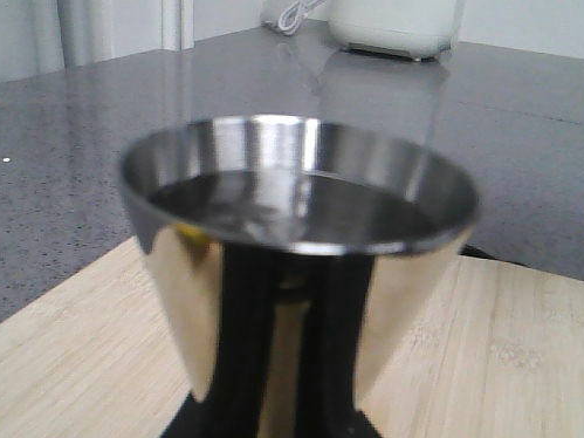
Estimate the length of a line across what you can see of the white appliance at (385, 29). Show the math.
True size ~ 20.3 cm
Endpoints: (329, 29), (458, 29)
Size in the image = 458 - 329 = 129 px
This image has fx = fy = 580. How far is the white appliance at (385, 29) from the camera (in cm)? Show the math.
Distance = focal length * true size / size in the image = 580 * 20.3 / 129 = 91.3 cm
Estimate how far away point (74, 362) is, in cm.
21.3
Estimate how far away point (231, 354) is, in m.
0.067
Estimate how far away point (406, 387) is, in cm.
21.6
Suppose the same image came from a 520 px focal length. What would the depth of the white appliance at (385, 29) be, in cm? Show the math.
Distance = focal length * true size / size in the image = 520 * 20.3 / 129 = 81.8 cm
